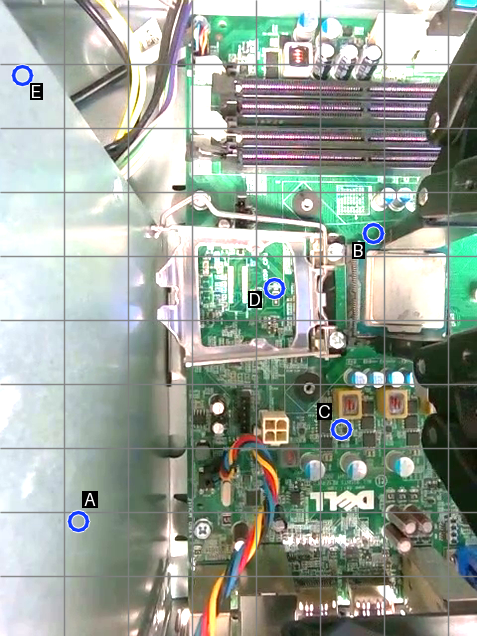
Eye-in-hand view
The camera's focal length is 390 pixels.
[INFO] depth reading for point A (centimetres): 6.3
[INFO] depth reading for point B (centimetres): 16.2
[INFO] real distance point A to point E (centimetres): 6.4
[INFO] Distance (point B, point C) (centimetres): 8.2
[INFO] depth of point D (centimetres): 16.0
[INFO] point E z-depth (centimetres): 4.6
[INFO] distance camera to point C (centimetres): 15.9
